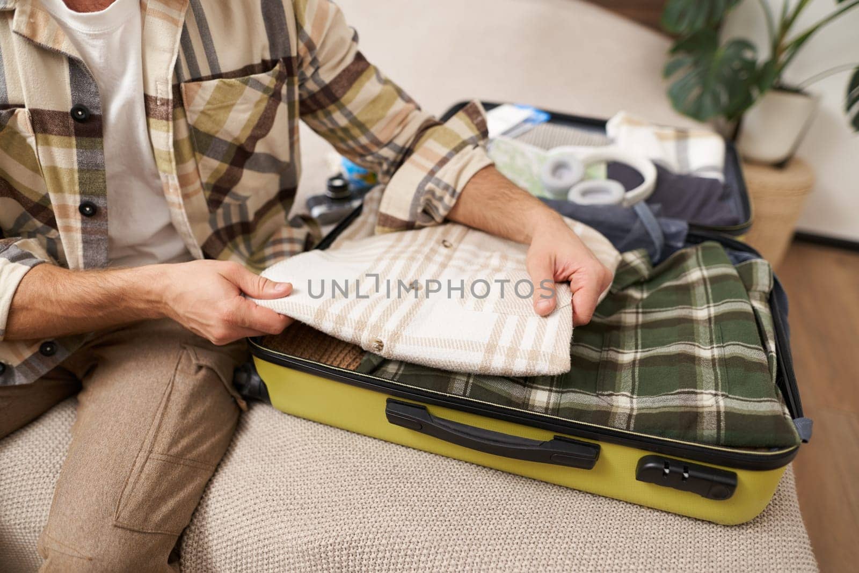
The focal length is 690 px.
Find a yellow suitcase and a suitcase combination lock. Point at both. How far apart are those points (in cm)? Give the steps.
Yellow suitcase: pixel (542, 433), depth: about 67.9 cm
Suitcase combination lock: pixel (686, 477), depth: about 63.7 cm
Gap in the image plane: about 13.0 cm
Depth gap = 67.9 - 63.7 = 4.2 cm
Total distance = sqrt(gap in the image plane^2 + depth gap^2) = sqrt(13.0^2 + 4.2^2) = 13.7 cm
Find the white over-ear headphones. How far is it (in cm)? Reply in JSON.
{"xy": [595, 190], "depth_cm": 102.2}
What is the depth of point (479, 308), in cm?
71.6
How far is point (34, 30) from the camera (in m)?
0.685
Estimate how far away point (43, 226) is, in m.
0.780
